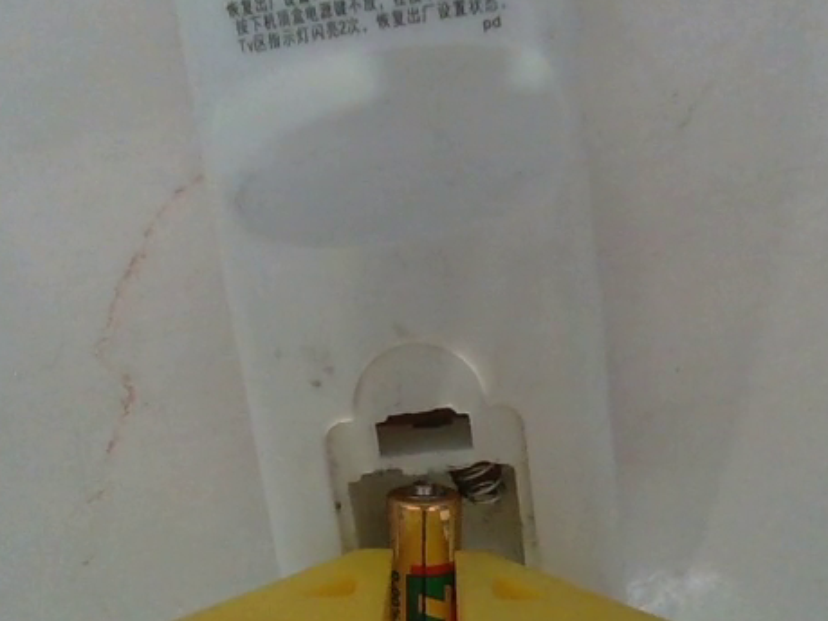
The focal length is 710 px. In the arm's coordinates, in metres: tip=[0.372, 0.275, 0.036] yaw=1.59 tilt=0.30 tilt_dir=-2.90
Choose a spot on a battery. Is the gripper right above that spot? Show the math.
Battery: at (426, 508)
Where the gripper would land: (426, 585)
Error right in the picture: about 0.000 m
Error up in the picture: about 0.014 m
Picture right, in the arm's axes = (cos(yaw), sin(yaw)) = (cos(1.59), sin(1.59)) = (-0.019, 1.000)
Picture up, in the arm's axes = (-sin(yaw), cos(yaw)) = (-1.000, -0.019)
Move = error right * picture right + error up * picture up = 0.000 * (-0.019, 1.000) + 0.014 * (-1.000, -0.019) = (-0.014, 0.000) m
New position = tip + move = (0.372, 0.275) + (-0.014, 0.000) = (0.358, 0.275) m
Distance to move = sqrt((-0.014)^2 + 0.000^2) = 0.014 m
Lined up (within 0.02 m)? 0.014 < 0.02, so yes
